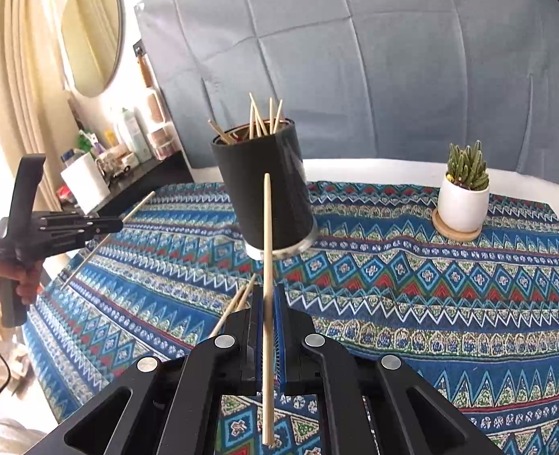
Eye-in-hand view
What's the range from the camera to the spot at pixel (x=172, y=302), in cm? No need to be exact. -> approx. 31 cm
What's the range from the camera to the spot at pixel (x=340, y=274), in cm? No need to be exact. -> approx. 29 cm
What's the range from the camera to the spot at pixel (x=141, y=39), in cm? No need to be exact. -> approx. 52 cm
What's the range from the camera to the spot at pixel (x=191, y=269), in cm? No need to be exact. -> approx. 36 cm
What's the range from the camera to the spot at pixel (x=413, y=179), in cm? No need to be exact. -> approx. 49 cm
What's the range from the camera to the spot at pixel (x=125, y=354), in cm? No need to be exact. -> approx. 25 cm
